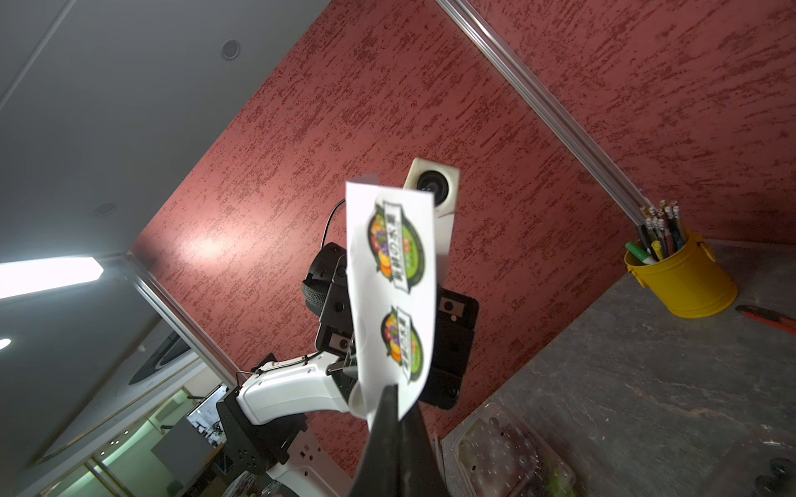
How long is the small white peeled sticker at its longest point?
57 mm
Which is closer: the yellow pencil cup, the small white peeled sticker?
The small white peeled sticker
